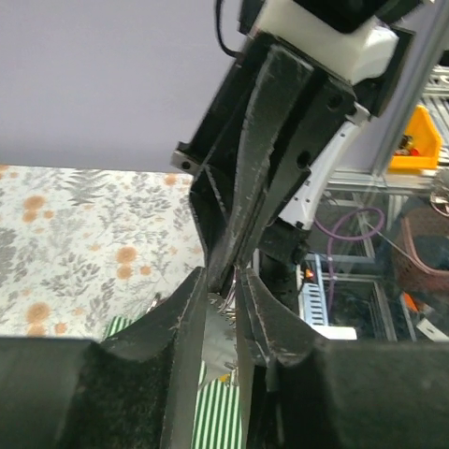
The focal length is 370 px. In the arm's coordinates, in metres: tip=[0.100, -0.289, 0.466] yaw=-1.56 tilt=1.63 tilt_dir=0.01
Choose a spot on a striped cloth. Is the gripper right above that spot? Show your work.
Striped cloth: at (218, 429)
Going straight down, the gripper lands at: (216, 316)
Offset right in the image ≈ 0.008 m
Offset up in the image ≈ 0.054 m (measured in the arm's xy plane; from this camera angle, the point appears below the landing spot)
Image right, in the arm's axes = (cos(yaw), sin(yaw)) = (cos(-1.56), sin(-1.56)) = (0.011, -1.000)
Image up, in the arm's axes = (-sin(yaw), cos(yaw)) = (1.000, 0.011)
Move = offset right × image right + offset up × image up = 0.008 × (0.011, -1.000) + 0.054 × (1.000, 0.011) = (0.054, -0.007) m
New position = tip + move = (0.100, -0.289) + (0.054, -0.007) = (0.154, -0.296) m
Distance to move = √(0.054² + (-0.007)²) = 0.054 m
Lined up (within 0.02 m)? 0.054 ≥ 0.02, so no
